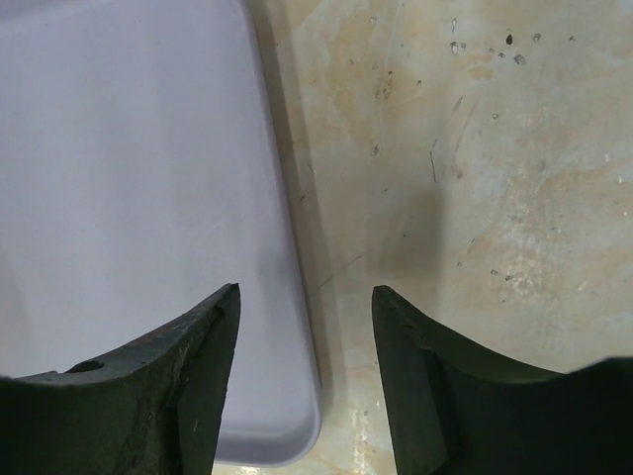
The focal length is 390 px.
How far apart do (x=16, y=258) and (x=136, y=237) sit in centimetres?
7.9

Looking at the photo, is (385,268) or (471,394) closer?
(471,394)

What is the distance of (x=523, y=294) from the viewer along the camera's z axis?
145mm

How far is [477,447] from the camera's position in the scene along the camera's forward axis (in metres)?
0.062

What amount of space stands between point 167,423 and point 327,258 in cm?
9.7

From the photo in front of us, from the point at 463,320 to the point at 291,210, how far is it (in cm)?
8.2

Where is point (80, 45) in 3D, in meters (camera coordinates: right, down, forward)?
(-0.099, -0.082, 0.160)

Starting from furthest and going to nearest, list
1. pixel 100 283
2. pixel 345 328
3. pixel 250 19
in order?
pixel 100 283
pixel 345 328
pixel 250 19

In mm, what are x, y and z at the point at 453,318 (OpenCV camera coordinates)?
(55, 31, 154)

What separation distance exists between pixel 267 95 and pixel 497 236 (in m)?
0.101

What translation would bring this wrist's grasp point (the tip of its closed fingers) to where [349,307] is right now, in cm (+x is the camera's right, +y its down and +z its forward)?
(1.8, 0.8, 1.6)

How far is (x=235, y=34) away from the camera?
0.143 meters

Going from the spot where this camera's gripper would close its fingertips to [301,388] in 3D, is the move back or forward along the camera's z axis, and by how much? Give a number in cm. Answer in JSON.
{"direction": "forward", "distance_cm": 3.1}

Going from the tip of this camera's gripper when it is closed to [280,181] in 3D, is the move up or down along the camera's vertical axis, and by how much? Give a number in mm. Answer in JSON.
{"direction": "up", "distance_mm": 44}

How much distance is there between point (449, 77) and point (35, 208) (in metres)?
0.199

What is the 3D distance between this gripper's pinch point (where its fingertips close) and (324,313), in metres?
0.024

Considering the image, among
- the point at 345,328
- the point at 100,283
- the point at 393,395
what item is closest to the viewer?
the point at 393,395

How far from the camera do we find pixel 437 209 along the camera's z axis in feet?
0.473

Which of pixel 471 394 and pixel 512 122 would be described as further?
pixel 512 122

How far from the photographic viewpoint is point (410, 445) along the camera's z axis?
0.311ft

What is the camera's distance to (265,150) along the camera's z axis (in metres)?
0.153

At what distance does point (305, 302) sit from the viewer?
169 millimetres

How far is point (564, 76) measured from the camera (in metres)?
0.123

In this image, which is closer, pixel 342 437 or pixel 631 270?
pixel 631 270

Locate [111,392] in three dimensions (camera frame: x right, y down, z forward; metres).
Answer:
(-0.029, 0.021, 0.054)

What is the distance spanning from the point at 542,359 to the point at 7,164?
0.256m

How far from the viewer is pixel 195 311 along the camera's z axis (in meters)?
0.113
